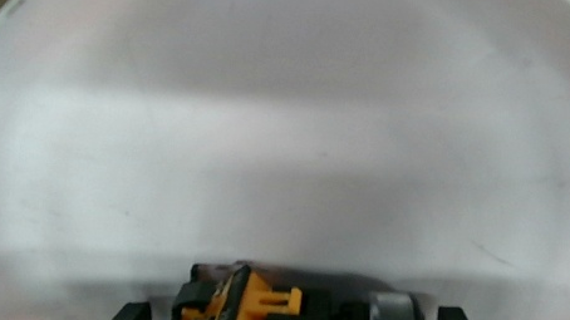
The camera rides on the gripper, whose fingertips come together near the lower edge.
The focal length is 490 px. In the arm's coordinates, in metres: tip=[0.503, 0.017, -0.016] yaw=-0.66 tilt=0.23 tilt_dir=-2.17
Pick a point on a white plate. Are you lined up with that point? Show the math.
White plate: at (318, 79)
Going straight down, the gripper lands at: (298, 318)
Error right in the picture ≈ 0.008 m
Error up in the picture ≈ 0.085 m
Picture right, in the arm's axes = (cos(yaw), sin(yaw)) = (cos(-0.66), sin(-0.66)) = (0.790, -0.613)
Picture up, in the arm's axes = (-sin(yaw), cos(yaw)) = (0.613, 0.790)
Move = error right · picture right + error up · picture up = 0.008 · (0.790, -0.613) + 0.085 · (0.613, 0.790) = (0.058, 0.062) m
Goal = tip + move = (0.503, 0.017) + (0.058, 0.062) = (0.561, 0.079) m
Length of the move = √(0.058² + 0.062²) = 0.085 m
Lined up (within 0.02 m)? 0.085 ≥ 0.02, so no
